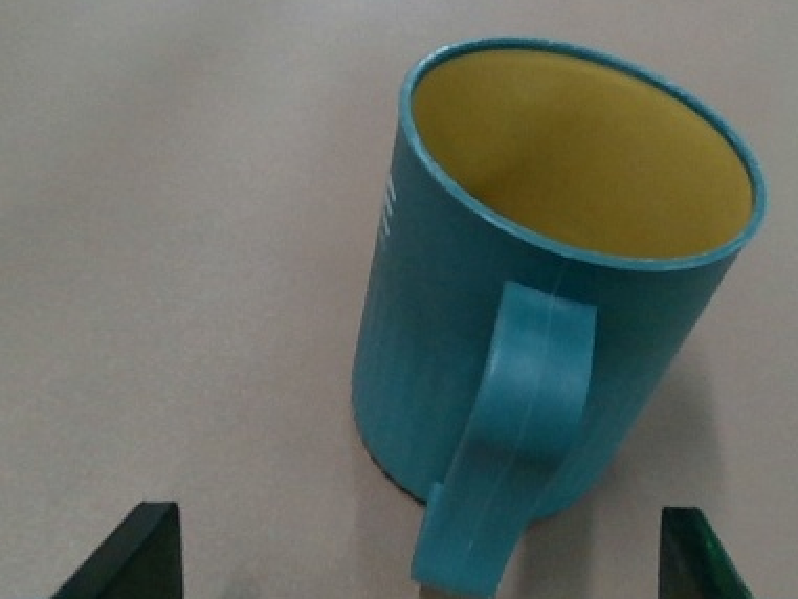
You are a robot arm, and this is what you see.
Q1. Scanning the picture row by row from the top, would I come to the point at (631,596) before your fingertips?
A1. No.

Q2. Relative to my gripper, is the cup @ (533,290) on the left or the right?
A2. Should be right.

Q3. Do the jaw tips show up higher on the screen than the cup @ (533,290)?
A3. No.

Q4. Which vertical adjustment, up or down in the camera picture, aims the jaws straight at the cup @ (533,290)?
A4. It's up.

